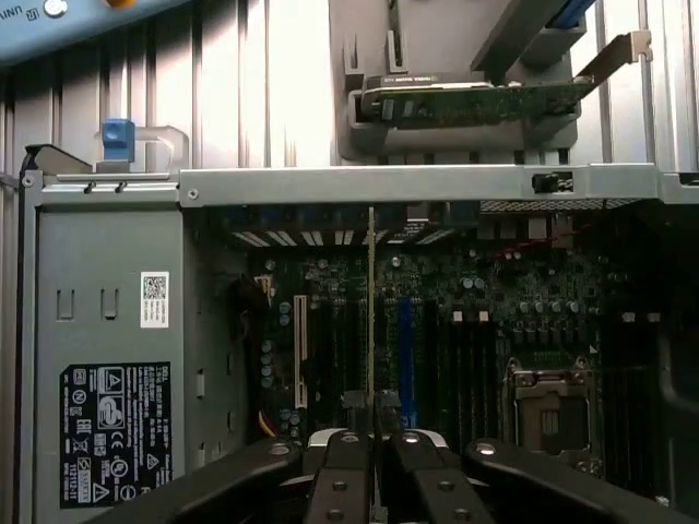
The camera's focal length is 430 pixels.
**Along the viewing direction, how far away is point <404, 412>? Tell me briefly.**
The camera is separated from point <404, 412> by 13.1 in.

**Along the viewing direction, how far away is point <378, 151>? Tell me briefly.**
The camera is separated from point <378, 151> by 14.5 in.

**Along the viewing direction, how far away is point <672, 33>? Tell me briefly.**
The camera is separated from point <672, 33> by 15.1 in.

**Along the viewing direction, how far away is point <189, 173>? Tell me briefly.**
The camera is separated from point <189, 173> by 7.7 in.

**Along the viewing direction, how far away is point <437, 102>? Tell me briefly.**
The camera is separated from point <437, 102> by 12.0 in.

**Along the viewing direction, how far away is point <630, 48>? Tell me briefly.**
The camera is separated from point <630, 48> by 9.9 in.

